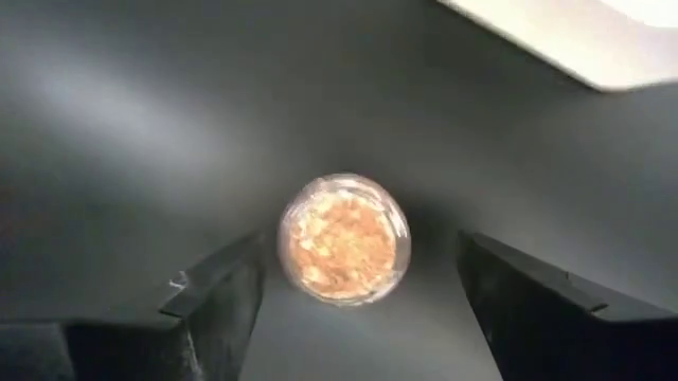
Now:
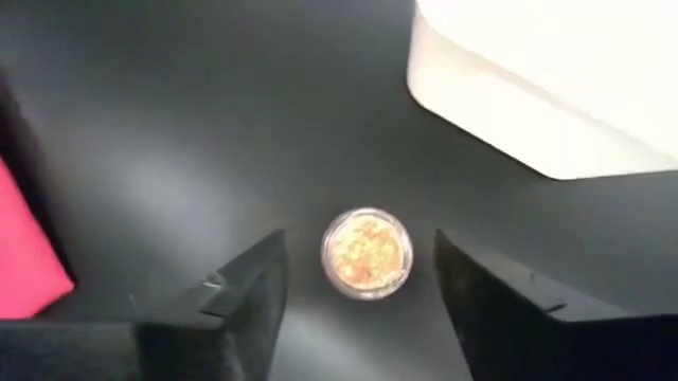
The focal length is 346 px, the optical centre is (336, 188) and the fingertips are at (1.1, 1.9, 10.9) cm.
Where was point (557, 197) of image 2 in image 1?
[609, 118]
